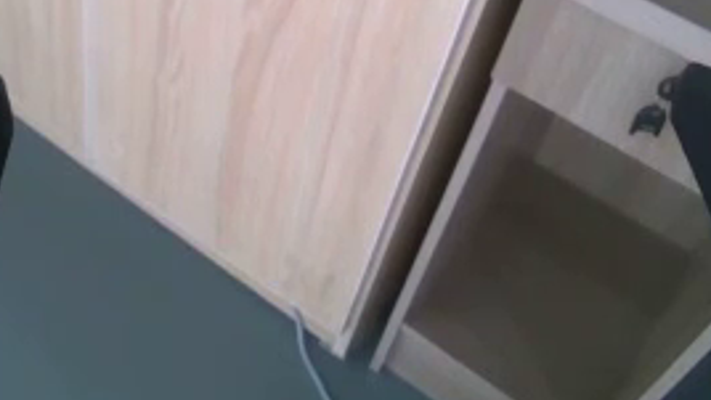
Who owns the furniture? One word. Unknown
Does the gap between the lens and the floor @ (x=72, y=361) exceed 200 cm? No
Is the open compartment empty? Yes, it looks empty.
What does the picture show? A tilted view of light wood-grain furniture, including an open compartment below what looks like a drawer, beside a grey-green surface with a pale cable.
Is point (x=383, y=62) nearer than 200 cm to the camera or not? Yes
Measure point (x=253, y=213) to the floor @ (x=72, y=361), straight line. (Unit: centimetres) 28 cm
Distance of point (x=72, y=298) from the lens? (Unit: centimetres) 108 cm
